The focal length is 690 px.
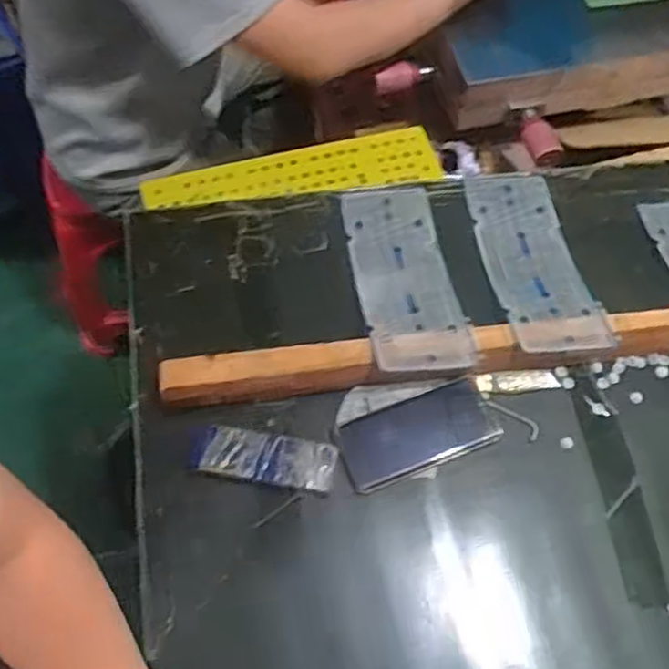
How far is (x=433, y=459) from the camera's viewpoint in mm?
706

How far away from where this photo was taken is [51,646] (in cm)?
46.8

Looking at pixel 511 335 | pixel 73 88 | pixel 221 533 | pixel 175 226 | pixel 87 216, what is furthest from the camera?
pixel 87 216

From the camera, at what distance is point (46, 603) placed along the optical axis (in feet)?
1.515

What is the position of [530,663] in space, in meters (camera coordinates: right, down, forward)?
(0.176, 0.295, 0.624)

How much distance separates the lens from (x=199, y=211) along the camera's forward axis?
0.831 metres

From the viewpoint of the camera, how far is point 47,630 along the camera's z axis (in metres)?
0.465

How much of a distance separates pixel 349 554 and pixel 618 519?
0.272 meters

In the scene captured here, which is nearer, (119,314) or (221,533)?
(221,533)

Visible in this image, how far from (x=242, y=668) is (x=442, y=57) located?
87.3 cm

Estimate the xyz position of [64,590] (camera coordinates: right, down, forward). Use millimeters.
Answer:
(-182, 172, 468)

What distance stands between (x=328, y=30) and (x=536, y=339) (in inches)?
18.17

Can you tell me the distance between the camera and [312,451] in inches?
27.01

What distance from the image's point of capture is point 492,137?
3.468 feet

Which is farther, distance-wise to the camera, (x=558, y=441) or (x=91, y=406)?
(x=91, y=406)

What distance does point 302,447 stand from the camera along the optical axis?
687 millimetres

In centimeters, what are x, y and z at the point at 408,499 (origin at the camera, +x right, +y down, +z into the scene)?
(7.4, 16.4, 69.1)

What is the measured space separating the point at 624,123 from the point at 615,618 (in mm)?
762

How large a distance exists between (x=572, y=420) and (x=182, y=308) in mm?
438

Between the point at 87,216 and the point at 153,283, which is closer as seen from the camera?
the point at 153,283

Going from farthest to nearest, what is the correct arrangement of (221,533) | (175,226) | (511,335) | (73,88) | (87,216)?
(87,216) > (73,88) > (175,226) > (511,335) > (221,533)

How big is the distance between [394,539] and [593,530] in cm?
20.0

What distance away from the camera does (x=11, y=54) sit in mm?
1348
